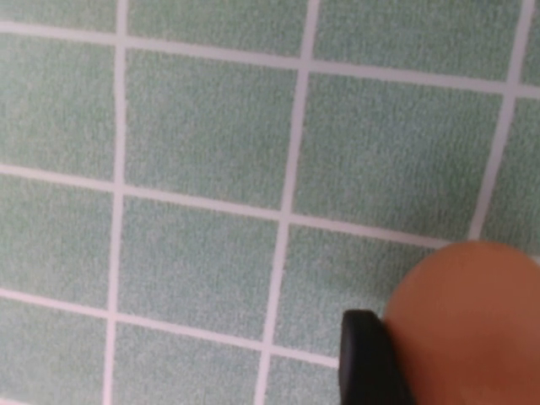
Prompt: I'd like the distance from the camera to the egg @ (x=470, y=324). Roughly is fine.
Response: 10 centimetres

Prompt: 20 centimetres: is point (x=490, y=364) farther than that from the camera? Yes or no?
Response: no

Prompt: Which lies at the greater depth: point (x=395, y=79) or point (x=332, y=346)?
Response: point (x=332, y=346)

